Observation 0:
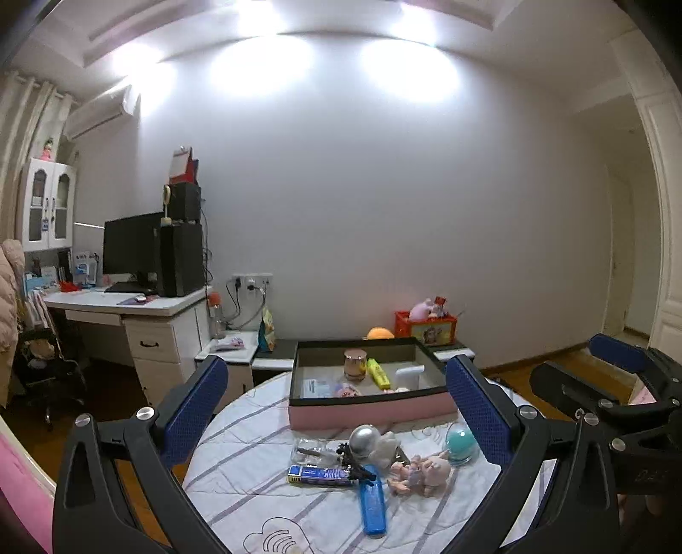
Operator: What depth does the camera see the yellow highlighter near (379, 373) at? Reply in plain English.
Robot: Looking through the camera, the yellow highlighter near (379, 373) is about 0.50 m away.
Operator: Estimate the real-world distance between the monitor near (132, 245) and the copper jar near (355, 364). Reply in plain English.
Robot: Going straight from the monitor near (132, 245) to the copper jar near (355, 364) covers 1.49 m.
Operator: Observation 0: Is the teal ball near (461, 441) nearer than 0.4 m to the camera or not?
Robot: Yes.
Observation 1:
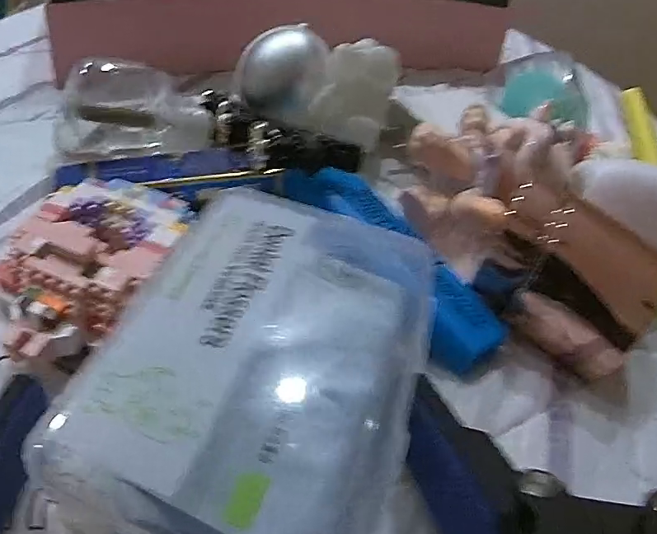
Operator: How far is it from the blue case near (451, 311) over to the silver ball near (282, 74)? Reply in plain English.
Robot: The vector from the blue case near (451, 311) to the silver ball near (282, 74) has a length of 0.12 m.
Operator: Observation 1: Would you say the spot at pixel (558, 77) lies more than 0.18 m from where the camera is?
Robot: Yes.
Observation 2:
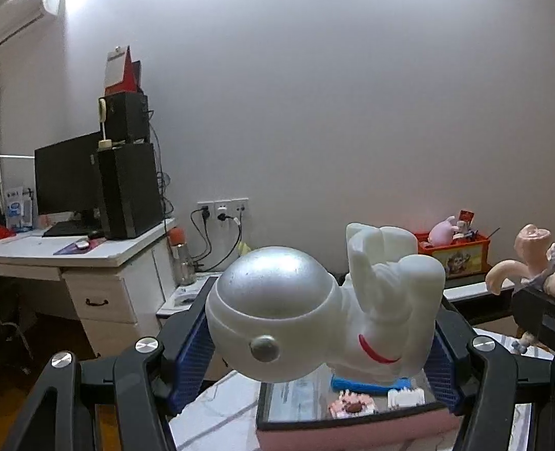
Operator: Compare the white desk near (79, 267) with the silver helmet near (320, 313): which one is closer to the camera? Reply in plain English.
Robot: Between the silver helmet near (320, 313) and the white desk near (79, 267), the nearer to the camera turns out to be the silver helmet.
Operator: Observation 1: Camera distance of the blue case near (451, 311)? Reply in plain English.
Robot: The blue case near (451, 311) appears at a camera distance of 0.14 m.
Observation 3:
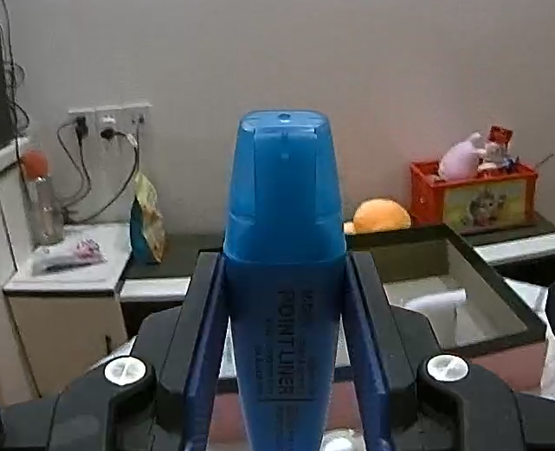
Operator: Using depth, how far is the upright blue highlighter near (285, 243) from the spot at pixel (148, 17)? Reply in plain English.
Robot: Straight-line distance, the upright blue highlighter near (285, 243) to the spot at pixel (148, 17): 1.39 m.
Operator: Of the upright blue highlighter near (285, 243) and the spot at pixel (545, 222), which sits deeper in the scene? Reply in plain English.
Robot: Between the upright blue highlighter near (285, 243) and the spot at pixel (545, 222), the object deeper in the scene is the spot at pixel (545, 222).
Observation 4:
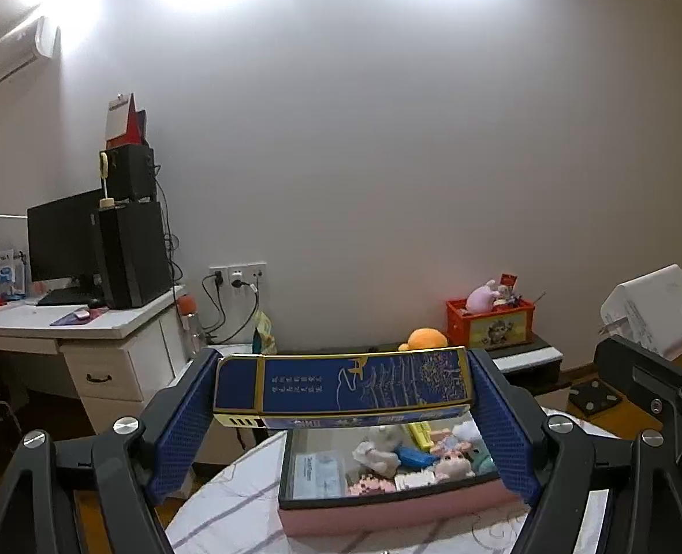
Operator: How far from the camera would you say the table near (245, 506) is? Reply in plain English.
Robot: The table near (245, 506) has a depth from the camera of 0.33 m.
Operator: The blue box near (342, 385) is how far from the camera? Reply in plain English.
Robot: The blue box near (342, 385) appears at a camera distance of 0.10 m.
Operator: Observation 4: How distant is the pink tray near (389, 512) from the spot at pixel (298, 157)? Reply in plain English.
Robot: The spot at pixel (298, 157) and the pink tray near (389, 512) are 1.26 m apart.
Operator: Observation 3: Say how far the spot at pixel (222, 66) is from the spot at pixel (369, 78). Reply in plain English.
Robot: The distance separating the spot at pixel (222, 66) and the spot at pixel (369, 78) is roughly 0.41 m.
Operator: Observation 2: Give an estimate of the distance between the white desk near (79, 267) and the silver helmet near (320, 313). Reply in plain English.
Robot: As the crow flies, the white desk near (79, 267) to the silver helmet near (320, 313) is 1.17 m.
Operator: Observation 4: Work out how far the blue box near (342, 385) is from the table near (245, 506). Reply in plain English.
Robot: As the crow flies, the blue box near (342, 385) to the table near (245, 506) is 0.34 m.
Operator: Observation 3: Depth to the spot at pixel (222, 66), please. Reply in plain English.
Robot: The range from the camera to the spot at pixel (222, 66) is 1.39 m.
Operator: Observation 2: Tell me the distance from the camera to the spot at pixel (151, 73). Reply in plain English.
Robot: The camera sees the spot at pixel (151, 73) at a depth of 1.30 m.
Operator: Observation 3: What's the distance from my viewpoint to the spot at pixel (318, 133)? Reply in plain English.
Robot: The distance from the camera to the spot at pixel (318, 133) comes out to 0.10 m.
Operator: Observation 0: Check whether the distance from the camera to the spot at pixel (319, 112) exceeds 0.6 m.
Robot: Yes.
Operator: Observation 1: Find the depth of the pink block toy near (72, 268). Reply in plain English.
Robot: The range from the camera to the pink block toy near (72, 268) is 0.11 m.
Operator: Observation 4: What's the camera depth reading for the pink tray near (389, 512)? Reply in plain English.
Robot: The depth of the pink tray near (389, 512) is 0.28 m.
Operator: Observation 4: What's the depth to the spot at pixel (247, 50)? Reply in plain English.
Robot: The scene depth at the spot at pixel (247, 50) is 1.22 m.
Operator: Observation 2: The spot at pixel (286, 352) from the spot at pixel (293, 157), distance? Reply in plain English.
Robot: The spot at pixel (286, 352) and the spot at pixel (293, 157) sit about 1.31 m from each other.
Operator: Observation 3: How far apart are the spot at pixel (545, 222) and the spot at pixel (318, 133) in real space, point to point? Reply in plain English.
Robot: The Euclidean distance from the spot at pixel (545, 222) to the spot at pixel (318, 133) measures 1.48 m.
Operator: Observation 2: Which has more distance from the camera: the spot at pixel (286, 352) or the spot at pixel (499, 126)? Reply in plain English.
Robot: Checking the spot at pixel (499, 126) against the spot at pixel (286, 352), the farther from the camera turns out to be the spot at pixel (499, 126).
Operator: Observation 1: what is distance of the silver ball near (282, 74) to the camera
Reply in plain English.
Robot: The camera sees the silver ball near (282, 74) at a depth of 0.19 m.
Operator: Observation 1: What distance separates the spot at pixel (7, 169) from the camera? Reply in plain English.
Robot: From the look of it, the spot at pixel (7, 169) is 0.16 m from the camera.
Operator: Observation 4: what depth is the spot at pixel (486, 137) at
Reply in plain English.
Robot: Along the camera's viewing axis, the spot at pixel (486, 137) is 1.32 m out.
